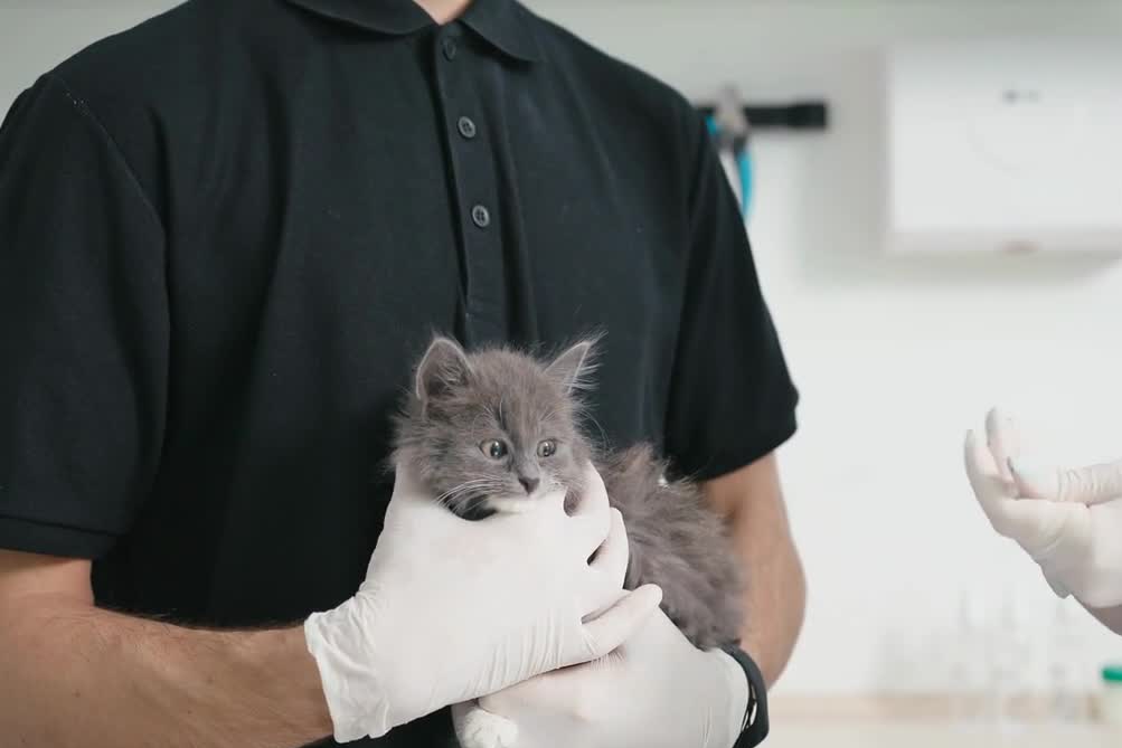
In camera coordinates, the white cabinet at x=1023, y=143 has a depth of 1.68 m.
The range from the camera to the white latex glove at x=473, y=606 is 0.88 m.
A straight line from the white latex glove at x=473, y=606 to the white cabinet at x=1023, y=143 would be 1.00 m long.
